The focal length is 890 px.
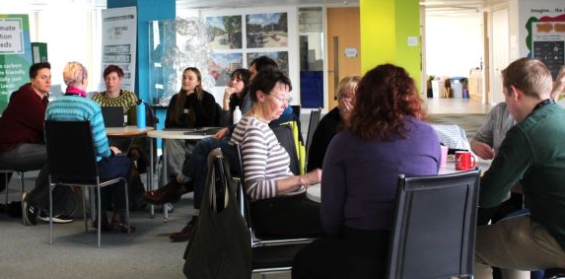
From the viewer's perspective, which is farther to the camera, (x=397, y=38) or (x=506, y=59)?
(x=506, y=59)

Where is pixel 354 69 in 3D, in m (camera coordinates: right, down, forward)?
(1.79, -1.74, 22.12)

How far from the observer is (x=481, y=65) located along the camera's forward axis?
1081 inches

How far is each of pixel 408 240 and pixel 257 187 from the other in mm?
1278

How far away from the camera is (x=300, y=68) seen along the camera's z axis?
21843 mm

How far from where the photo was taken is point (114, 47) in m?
12.1

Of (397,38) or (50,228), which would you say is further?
(397,38)

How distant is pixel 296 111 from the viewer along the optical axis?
8.15m

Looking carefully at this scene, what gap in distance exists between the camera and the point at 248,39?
22330mm

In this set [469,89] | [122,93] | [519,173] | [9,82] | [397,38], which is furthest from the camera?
[469,89]

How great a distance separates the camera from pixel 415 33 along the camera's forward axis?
1779 cm

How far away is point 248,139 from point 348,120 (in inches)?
42.6

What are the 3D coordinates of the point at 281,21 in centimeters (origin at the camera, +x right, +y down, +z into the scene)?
(-2, -290, 2181)

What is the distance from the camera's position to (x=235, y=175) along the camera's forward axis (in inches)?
227

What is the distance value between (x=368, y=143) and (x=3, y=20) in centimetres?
907

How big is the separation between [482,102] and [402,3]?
9.22 m

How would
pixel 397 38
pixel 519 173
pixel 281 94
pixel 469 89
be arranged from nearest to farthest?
pixel 519 173 < pixel 281 94 < pixel 397 38 < pixel 469 89

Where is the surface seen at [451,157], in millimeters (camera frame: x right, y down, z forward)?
(913, 96, 4827)

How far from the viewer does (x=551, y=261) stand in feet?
11.3

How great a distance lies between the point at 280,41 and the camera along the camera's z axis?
71.8ft

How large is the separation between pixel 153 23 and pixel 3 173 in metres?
4.34

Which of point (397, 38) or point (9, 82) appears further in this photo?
point (397, 38)

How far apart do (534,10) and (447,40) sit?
32.8ft
